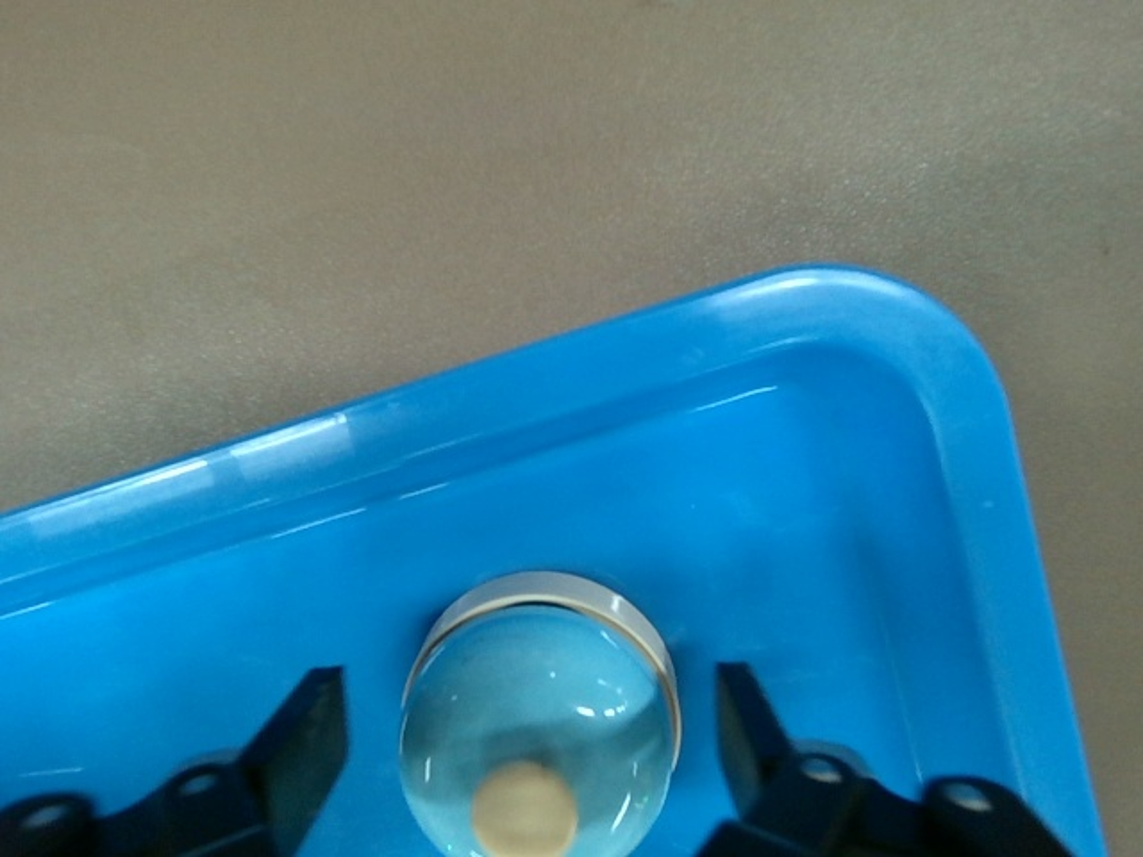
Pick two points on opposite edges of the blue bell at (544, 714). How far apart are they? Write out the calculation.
Physical span ~ 5.8 cm
Endpoints: (402, 714), (679, 714)
Apparent span = 679 - 402 = 277 px
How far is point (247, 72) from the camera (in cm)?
15.1
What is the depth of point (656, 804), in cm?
13.8
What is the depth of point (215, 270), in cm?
15.8
